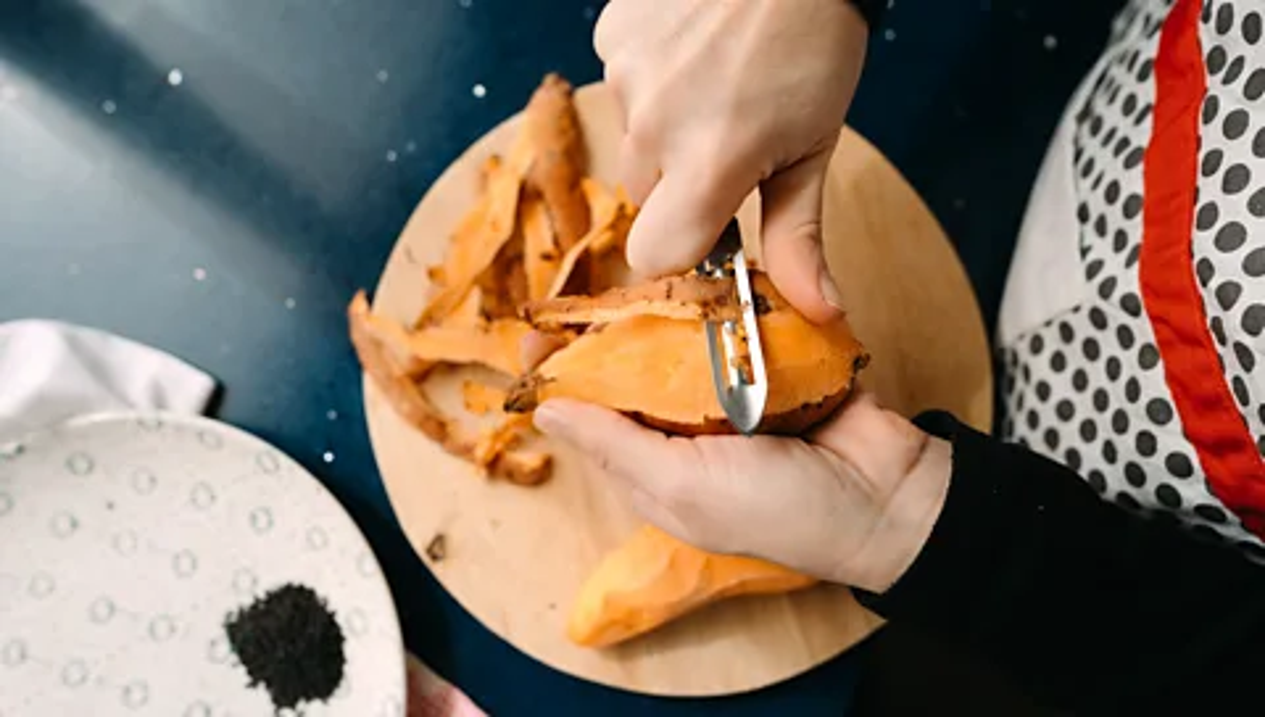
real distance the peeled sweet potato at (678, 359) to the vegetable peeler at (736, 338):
29 mm
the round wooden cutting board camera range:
839 mm
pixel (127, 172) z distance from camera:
918 mm
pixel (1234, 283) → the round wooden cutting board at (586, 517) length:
316 mm
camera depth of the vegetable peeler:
703 mm
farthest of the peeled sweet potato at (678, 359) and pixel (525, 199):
Pixel (525, 199)
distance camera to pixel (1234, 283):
695 mm
